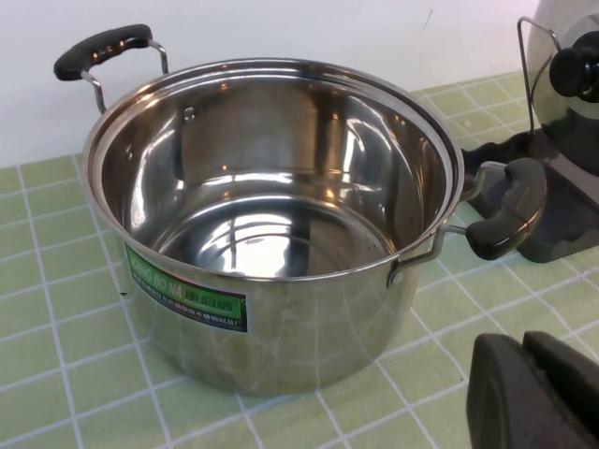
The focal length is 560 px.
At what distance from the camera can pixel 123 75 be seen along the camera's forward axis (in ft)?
1.750

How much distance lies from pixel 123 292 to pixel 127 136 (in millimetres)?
128

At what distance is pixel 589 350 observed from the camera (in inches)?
16.72

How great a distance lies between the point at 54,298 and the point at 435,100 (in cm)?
48.8

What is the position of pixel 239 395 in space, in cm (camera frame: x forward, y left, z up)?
(38.4, 3.8, -11.1)

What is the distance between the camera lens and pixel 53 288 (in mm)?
446

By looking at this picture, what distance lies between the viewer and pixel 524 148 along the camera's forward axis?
61.5cm

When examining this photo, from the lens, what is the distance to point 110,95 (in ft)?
1.781

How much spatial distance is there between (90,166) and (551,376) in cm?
30.3

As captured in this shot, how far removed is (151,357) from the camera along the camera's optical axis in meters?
0.402

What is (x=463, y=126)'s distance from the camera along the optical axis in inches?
25.86

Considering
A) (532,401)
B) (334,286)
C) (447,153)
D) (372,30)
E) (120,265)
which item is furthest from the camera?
(372,30)

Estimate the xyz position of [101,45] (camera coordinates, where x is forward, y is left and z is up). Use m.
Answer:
(0.380, 0.129, 0.125)

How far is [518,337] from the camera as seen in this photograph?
1.412 ft

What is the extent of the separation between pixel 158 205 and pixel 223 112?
90 mm

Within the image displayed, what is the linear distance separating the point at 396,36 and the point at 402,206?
256mm

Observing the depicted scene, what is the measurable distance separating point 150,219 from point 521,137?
40.9cm

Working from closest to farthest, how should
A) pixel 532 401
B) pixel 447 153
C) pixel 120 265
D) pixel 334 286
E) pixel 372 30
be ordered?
pixel 532 401
pixel 334 286
pixel 447 153
pixel 120 265
pixel 372 30

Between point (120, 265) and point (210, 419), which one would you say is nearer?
point (210, 419)

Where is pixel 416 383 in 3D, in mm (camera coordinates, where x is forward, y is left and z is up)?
(397, -84, -106)

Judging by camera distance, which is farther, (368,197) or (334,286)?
(368,197)

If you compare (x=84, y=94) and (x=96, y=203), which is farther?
(x=84, y=94)

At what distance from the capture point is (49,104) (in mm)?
524
